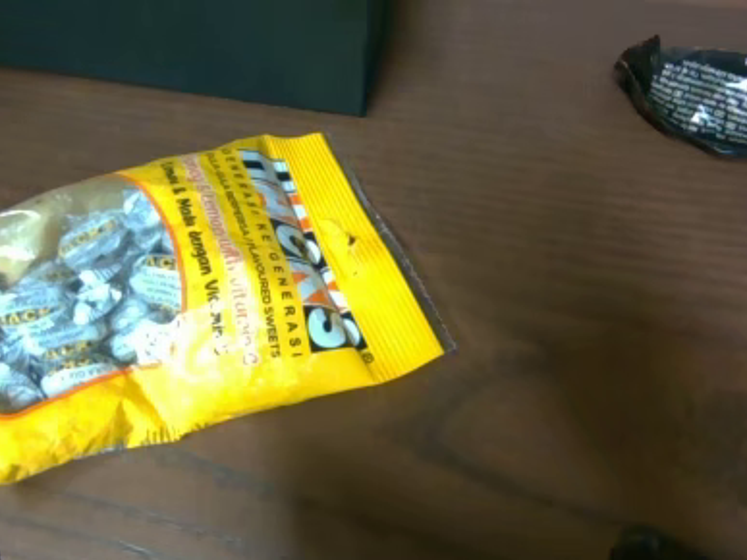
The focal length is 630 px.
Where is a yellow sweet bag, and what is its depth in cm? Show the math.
Position in the image: (186, 296)
Edge pixels: (98, 177), (179, 435)
Size in pixels = sqrt((179 - 98)**2 + (435 - 177)**2) = 270 px
Actual size ~ 8.8 cm
Depth = focal length * actual size / size in pixels = 630 * 8.8 / 270 = 20.5 cm
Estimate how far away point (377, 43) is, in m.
0.257
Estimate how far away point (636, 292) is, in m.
0.220
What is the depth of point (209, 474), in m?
0.204
